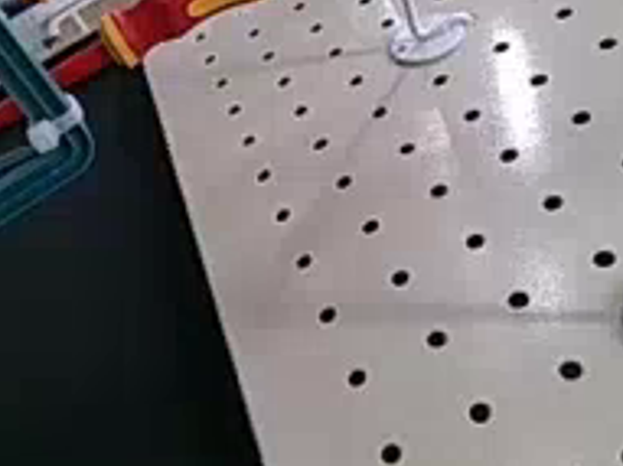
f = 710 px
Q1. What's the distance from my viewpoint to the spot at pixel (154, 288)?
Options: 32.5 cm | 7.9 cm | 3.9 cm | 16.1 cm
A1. 32.5 cm

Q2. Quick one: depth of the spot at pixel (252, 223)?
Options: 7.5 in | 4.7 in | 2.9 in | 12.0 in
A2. 12.0 in

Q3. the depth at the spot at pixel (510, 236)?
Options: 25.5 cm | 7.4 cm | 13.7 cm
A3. 25.5 cm

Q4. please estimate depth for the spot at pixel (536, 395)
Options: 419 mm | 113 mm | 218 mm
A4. 218 mm

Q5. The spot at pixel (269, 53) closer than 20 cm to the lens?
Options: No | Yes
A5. No

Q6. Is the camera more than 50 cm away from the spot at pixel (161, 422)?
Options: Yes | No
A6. No

